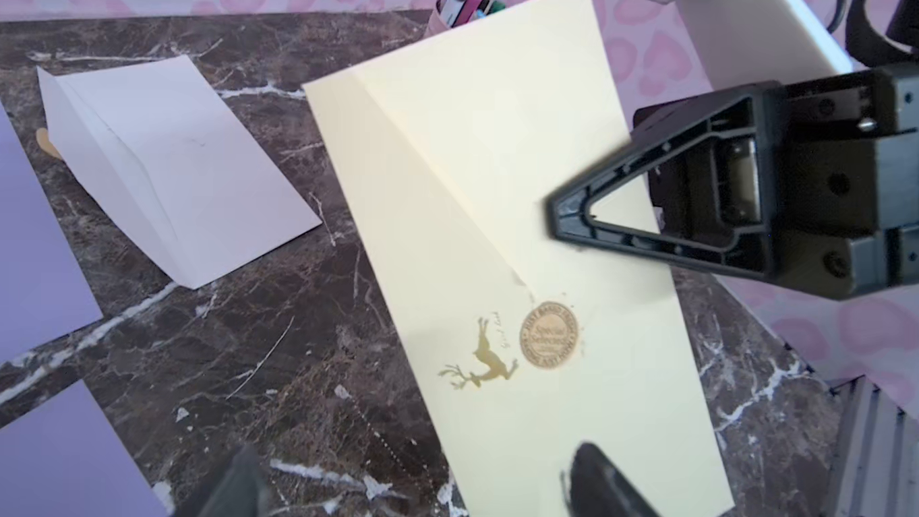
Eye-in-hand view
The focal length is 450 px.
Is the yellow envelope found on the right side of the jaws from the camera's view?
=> yes
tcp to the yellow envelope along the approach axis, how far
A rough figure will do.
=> 74 mm
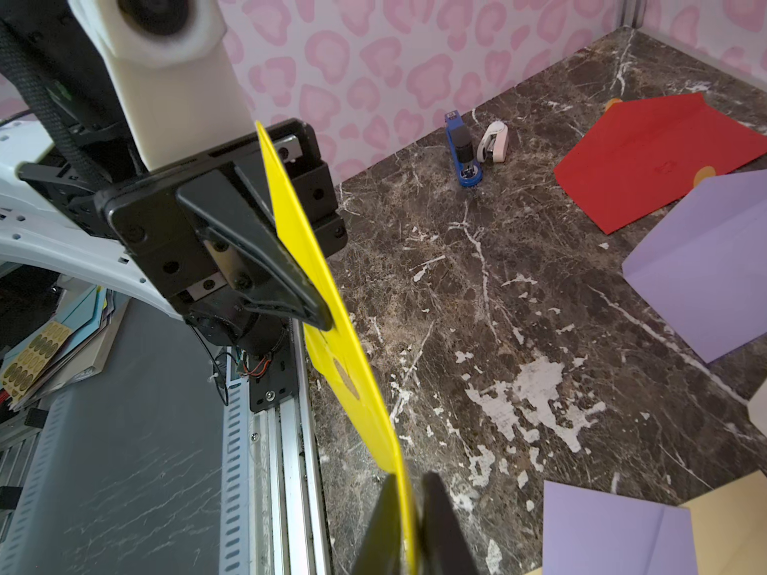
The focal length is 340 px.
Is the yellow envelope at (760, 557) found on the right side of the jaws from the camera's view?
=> yes
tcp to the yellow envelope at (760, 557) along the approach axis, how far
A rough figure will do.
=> 84 mm
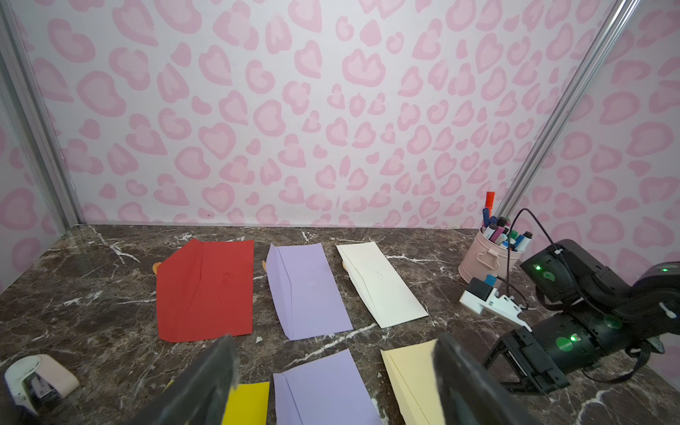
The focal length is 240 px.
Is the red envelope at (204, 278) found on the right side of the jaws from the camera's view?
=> no
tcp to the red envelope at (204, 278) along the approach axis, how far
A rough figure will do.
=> 277 mm
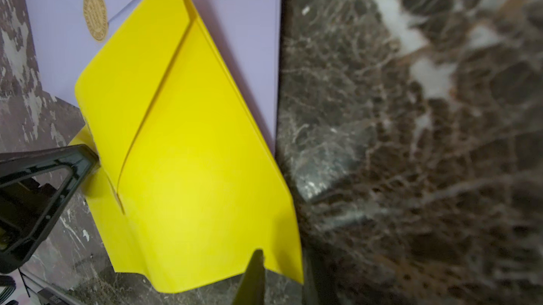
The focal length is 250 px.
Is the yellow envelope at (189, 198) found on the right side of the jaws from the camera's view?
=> no
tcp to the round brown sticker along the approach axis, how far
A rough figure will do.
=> 87 mm
